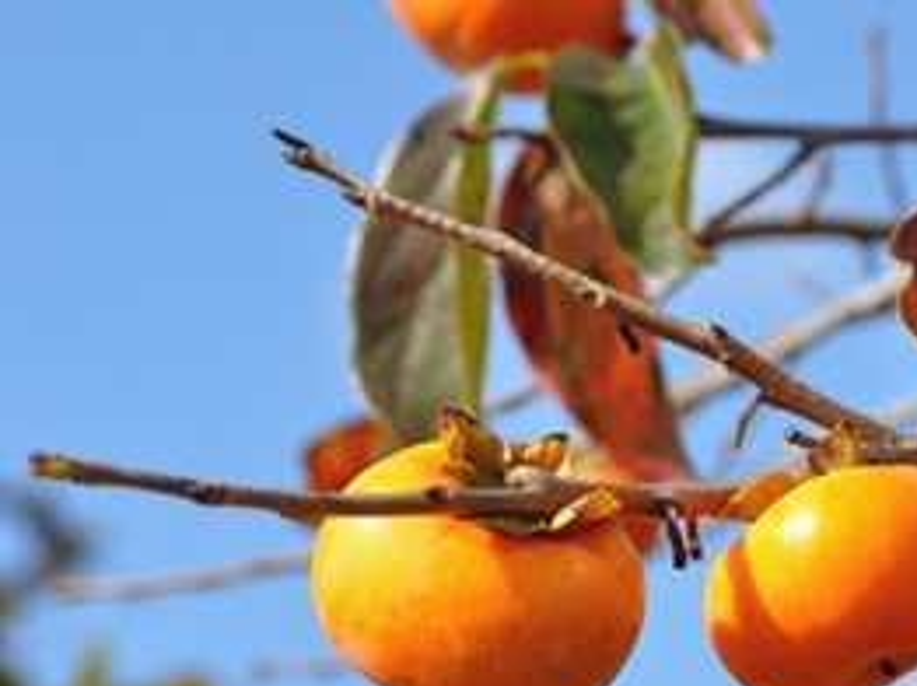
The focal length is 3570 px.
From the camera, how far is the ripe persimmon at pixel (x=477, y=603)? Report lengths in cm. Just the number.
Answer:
68.9
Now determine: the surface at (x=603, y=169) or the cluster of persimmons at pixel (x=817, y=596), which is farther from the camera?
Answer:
surface at (x=603, y=169)
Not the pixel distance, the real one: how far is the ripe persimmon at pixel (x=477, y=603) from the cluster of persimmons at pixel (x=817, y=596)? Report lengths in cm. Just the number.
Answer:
6.6
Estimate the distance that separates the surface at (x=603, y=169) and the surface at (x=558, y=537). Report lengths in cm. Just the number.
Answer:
37.1
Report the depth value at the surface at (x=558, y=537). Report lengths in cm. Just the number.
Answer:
69.9
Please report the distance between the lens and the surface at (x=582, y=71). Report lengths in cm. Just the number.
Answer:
108.4
